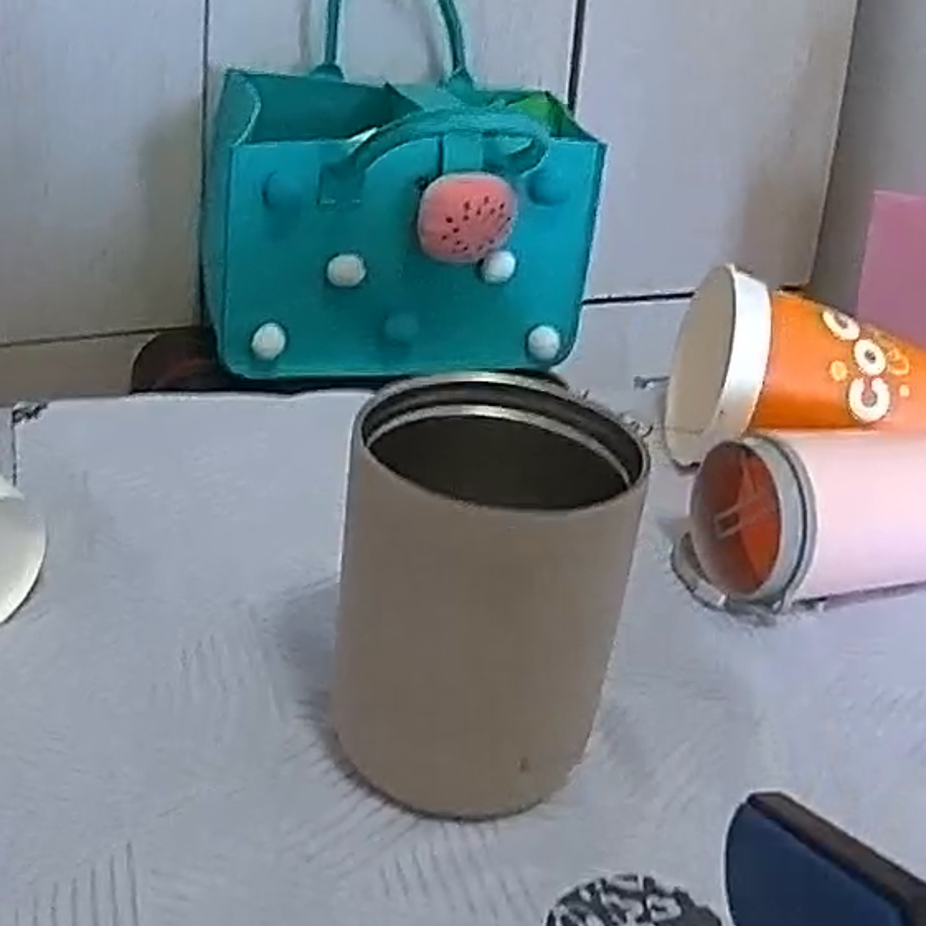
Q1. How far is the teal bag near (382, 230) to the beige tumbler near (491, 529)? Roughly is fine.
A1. Close to 64 cm.

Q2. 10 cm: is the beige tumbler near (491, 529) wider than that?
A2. No.

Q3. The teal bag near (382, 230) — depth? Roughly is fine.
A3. Somewhere near 89 cm.

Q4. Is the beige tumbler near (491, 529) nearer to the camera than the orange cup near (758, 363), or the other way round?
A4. It's the beige tumbler.

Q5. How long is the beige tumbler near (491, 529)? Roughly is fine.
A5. About 12 cm.

